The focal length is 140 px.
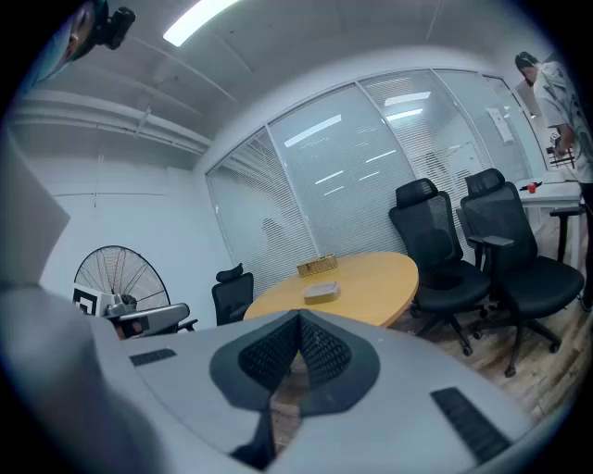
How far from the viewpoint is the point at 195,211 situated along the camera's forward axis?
65.45 inches

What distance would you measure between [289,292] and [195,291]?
3.951ft

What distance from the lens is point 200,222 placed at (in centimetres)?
167.8

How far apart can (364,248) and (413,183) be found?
73.2 cm

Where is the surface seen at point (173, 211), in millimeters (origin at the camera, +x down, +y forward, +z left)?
(-344, 1413, 1563)

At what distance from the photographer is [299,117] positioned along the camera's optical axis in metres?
1.258

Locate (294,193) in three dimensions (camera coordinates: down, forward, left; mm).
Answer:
(-465, 1382, 34)

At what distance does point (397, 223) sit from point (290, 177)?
1.120 metres

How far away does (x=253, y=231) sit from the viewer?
1.610m

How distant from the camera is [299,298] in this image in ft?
2.411

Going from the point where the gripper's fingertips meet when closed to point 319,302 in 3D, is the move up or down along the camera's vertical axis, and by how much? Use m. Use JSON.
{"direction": "down", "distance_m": 0.236}

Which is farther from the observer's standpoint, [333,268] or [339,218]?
[339,218]

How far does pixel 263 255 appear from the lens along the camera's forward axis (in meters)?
1.605

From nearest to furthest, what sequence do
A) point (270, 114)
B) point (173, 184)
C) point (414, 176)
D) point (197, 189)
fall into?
point (414, 176)
point (270, 114)
point (173, 184)
point (197, 189)

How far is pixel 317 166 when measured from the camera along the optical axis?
128.7 cm

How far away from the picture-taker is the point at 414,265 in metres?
0.561

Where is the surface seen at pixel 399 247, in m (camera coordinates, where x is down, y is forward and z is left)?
(0.084, 1.144, -0.960)

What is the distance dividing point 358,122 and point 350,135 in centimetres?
17.5

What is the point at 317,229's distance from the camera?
1.374m

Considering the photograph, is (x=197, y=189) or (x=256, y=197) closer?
(x=256, y=197)

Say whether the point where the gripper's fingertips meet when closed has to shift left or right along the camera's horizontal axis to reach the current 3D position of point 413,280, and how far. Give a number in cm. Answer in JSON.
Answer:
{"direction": "right", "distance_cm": 47.3}

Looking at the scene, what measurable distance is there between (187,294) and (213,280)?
0.350 metres

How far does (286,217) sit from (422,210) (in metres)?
1.275

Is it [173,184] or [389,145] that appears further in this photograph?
[173,184]

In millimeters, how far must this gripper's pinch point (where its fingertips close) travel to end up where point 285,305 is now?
665

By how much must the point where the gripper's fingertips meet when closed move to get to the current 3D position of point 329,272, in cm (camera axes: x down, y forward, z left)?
(19.6, 89.0, -24.0)

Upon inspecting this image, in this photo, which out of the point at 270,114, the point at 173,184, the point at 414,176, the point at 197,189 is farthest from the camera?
the point at 197,189
